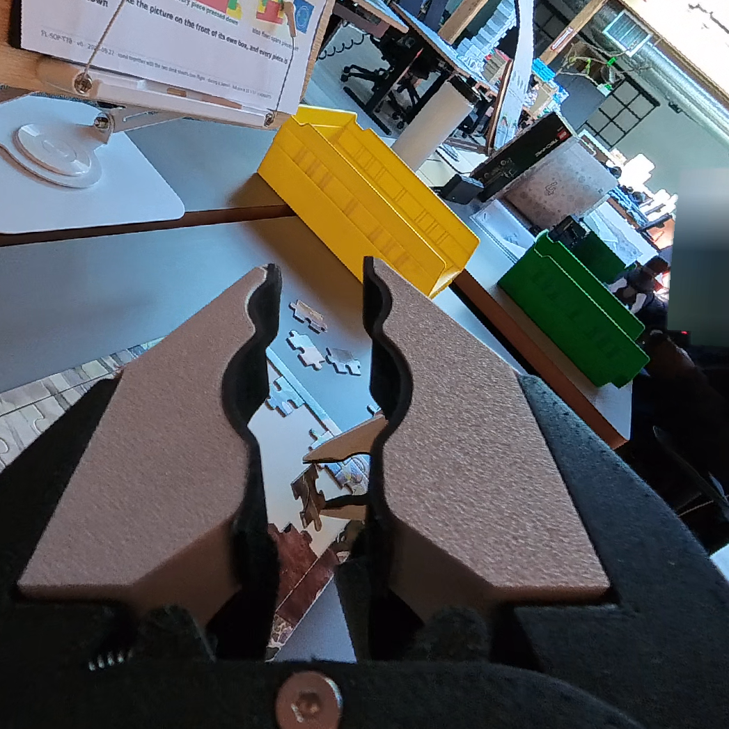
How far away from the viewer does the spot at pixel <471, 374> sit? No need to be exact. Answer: about 10 cm
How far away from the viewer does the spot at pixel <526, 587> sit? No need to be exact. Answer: about 7 cm
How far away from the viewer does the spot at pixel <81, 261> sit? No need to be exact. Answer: about 41 cm
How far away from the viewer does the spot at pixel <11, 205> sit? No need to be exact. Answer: about 40 cm
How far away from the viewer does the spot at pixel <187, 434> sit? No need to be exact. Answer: about 8 cm
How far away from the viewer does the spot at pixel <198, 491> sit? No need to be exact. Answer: about 8 cm
